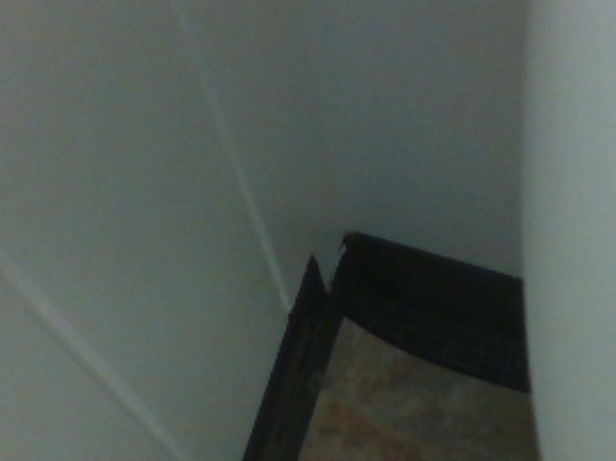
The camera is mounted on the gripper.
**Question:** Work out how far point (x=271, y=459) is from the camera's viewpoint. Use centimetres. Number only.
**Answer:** 75.4

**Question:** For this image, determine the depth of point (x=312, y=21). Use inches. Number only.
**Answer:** 23.5

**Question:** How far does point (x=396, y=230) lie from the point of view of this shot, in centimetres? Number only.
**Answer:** 79.4

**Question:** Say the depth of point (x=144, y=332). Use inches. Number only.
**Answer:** 19.0

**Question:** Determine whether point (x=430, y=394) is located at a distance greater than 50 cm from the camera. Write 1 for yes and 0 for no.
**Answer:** 1

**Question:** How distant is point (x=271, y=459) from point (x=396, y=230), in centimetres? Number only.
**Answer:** 15.1

